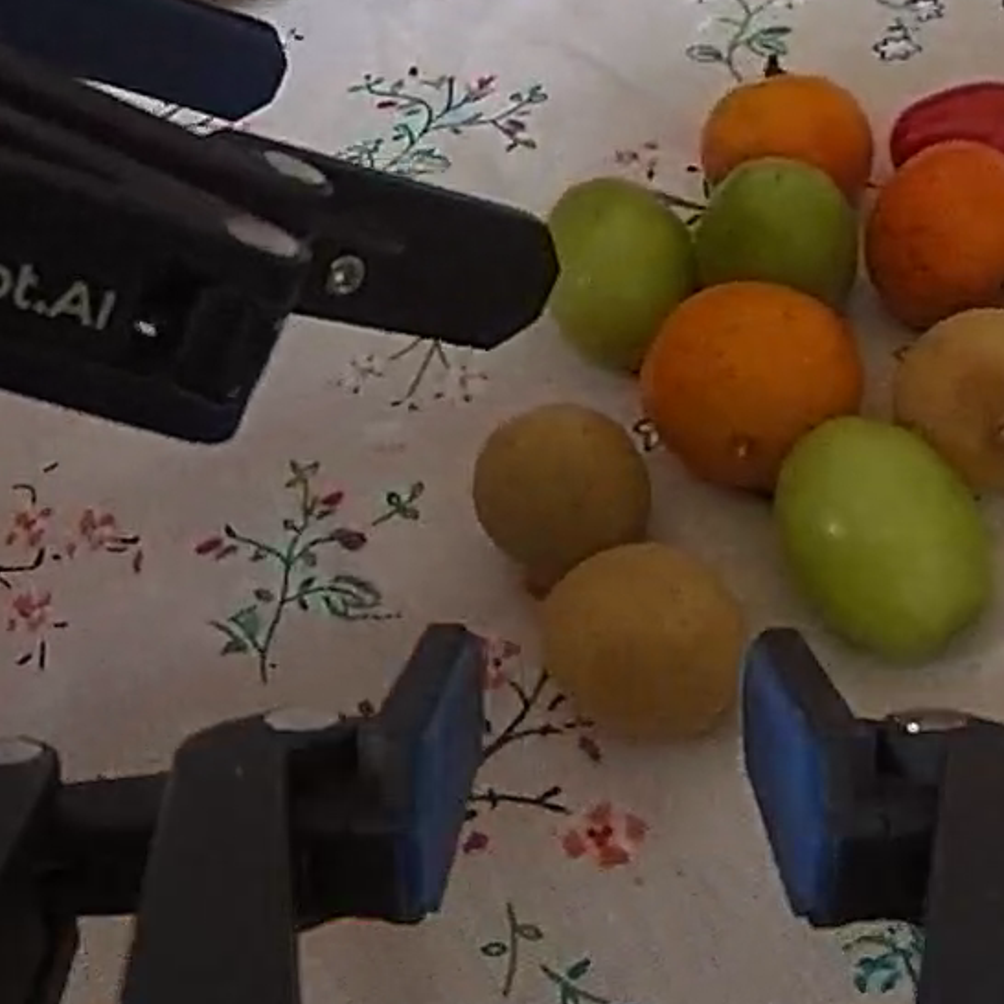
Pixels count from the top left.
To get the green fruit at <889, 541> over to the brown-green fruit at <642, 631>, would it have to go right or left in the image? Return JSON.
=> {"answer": "left"}
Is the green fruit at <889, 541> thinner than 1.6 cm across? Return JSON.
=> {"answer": false}
